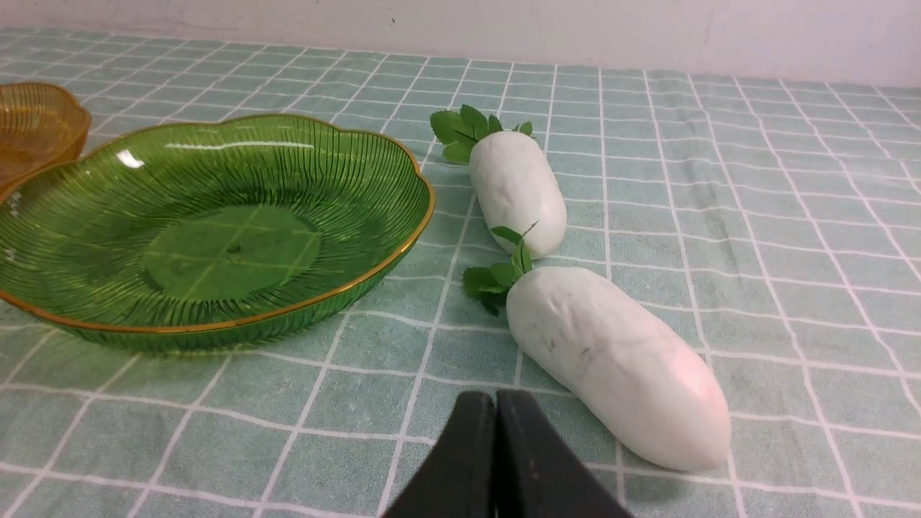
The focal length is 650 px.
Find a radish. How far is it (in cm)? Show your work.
Position in the image: (596, 340)
Opposite edges: (568, 388), (644, 307)
Span in pixels = sqrt((644 - 568)**2 + (388 - 307)**2) = 111 px
Real span ~ 5.1 cm
Depth = focal length * real span / span in pixels = 650 * 5.1 / 111 = 29.9 cm
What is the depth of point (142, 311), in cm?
36.1
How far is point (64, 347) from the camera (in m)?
0.334
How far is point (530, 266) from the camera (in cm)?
38.5
